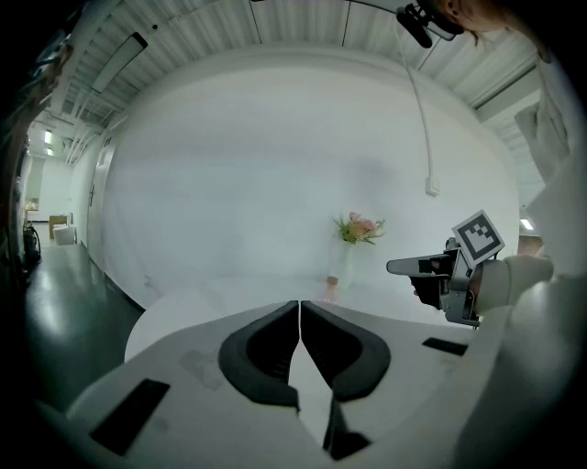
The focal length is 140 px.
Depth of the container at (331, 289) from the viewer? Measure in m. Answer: 0.353m
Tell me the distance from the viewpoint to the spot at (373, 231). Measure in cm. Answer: 48.3cm
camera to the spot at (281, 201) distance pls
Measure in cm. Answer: 61.5cm
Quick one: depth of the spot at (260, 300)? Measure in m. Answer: 0.368m
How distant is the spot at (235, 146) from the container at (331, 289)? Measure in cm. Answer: 78.2cm
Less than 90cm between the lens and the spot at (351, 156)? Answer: yep
